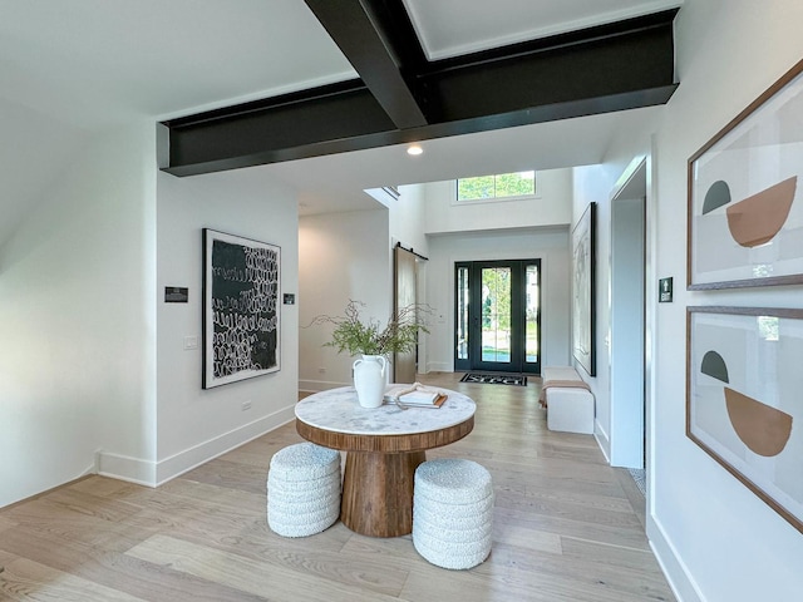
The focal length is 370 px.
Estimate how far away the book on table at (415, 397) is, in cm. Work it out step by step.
Opposite edges: (390, 396), (446, 399)
True span ~ 33.8 cm
Apparent span = sqrt((446 - 390)**2 + (399 - 396)**2) = 56 px
Distance = focal length * true span / apparent span = 370 * 33.8 / 56 = 223.3 cm
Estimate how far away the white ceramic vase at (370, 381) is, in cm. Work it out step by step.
Opposite edges: (370, 355), (370, 408)
True span ~ 30.9 cm
Apparent span = 408 - 355 = 53 px
Distance = focal length * true span / apparent span = 370 * 30.9 / 53 = 215.7 cm
